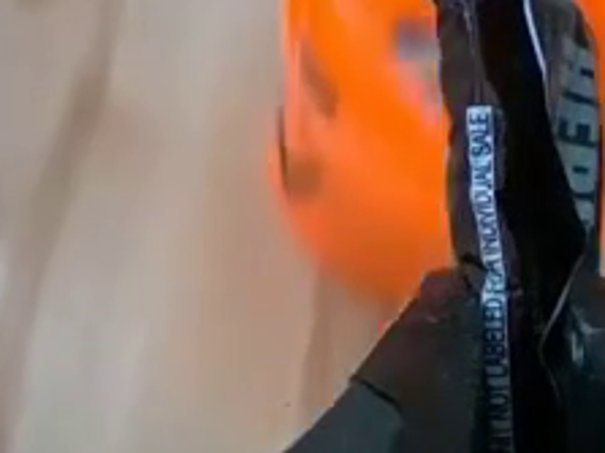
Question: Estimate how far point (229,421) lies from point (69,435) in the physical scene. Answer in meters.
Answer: 0.045 meters.

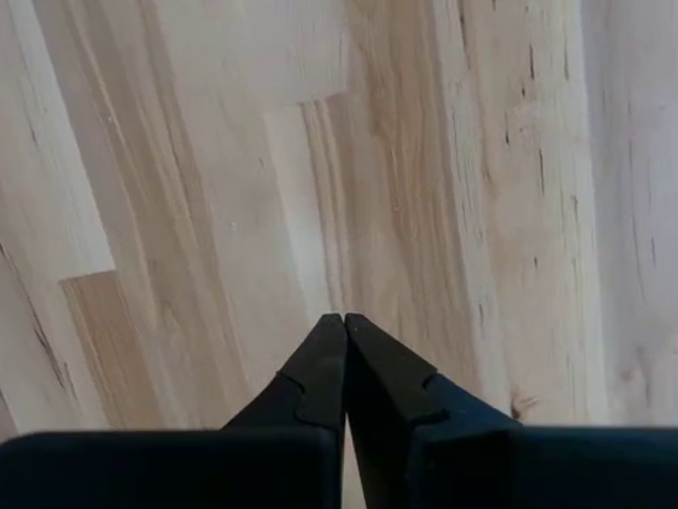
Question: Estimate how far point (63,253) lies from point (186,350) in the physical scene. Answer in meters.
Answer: 0.078 meters.

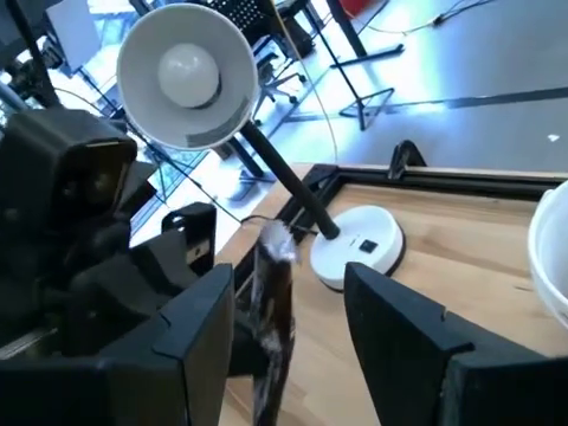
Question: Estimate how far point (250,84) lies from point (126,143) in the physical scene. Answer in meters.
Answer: 0.203 meters.

